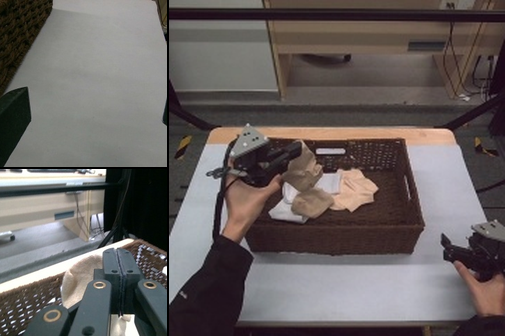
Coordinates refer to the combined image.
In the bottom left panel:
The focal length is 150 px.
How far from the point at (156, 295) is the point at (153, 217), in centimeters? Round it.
151 cm
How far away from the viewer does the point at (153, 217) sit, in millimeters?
1382 mm
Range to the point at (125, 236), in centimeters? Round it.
151 cm
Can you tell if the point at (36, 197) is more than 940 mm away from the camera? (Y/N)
Y
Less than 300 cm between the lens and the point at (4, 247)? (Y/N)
Y
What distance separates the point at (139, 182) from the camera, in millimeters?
1363 mm
